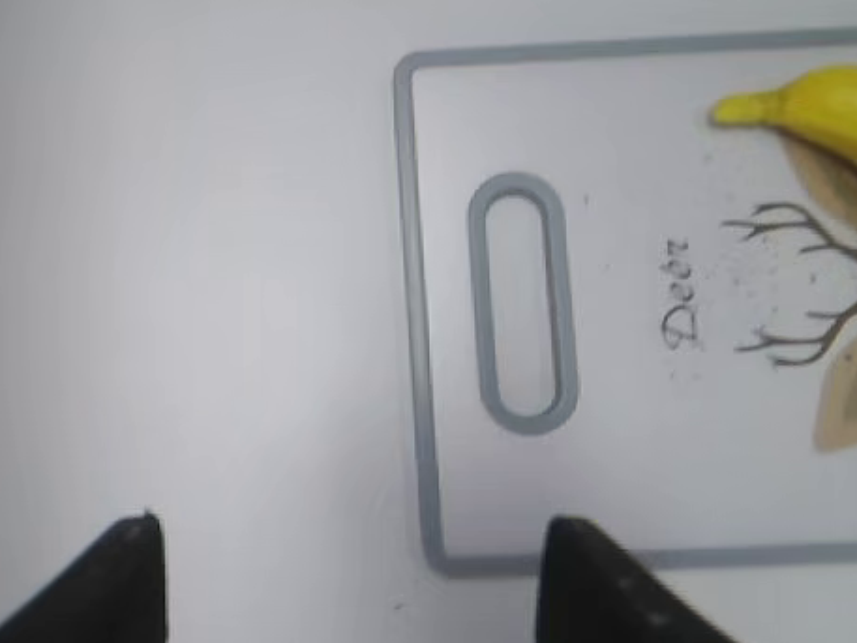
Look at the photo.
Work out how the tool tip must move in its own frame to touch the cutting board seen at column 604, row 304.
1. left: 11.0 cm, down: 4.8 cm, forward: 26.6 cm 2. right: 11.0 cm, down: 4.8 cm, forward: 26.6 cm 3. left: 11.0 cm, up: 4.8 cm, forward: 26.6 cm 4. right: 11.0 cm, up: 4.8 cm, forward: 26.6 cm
2.
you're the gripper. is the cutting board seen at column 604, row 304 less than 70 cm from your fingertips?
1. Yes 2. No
1.
